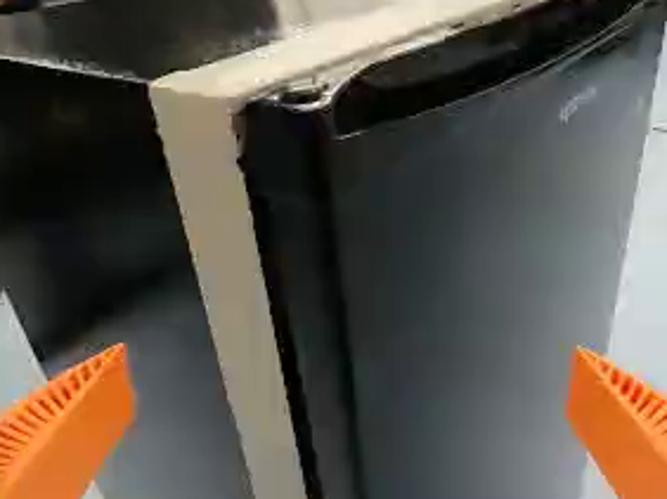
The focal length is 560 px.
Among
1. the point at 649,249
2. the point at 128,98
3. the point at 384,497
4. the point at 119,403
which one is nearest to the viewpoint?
the point at 119,403

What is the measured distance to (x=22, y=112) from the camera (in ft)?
1.005

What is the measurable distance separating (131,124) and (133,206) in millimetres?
47

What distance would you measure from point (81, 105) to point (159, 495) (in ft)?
1.139

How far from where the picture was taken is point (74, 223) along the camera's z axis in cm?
32.8

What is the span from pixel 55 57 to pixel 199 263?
0.415 feet

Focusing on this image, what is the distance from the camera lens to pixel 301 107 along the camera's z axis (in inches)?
7.08

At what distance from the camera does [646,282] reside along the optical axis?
4.444 feet

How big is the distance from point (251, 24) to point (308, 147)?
6.44 inches

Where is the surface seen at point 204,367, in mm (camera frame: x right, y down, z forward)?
(-67, 62, 301)

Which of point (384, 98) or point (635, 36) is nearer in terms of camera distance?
point (384, 98)

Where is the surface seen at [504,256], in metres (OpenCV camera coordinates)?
(0.096, 0.004, 0.312)

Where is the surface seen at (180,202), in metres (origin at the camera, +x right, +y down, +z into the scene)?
(-0.064, -0.020, 0.240)

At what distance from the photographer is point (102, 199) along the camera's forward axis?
0.951 feet

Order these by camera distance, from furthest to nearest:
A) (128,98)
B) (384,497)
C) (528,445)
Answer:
(528,445) → (384,497) → (128,98)

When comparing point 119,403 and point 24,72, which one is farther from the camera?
point 24,72

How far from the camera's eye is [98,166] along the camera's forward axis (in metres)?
0.276

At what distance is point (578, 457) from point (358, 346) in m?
0.570

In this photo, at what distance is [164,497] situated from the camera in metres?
0.471

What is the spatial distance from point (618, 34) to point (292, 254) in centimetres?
29.7

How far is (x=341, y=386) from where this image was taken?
23.2 cm

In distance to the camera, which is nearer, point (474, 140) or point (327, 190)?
point (327, 190)

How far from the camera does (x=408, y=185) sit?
0.217 metres
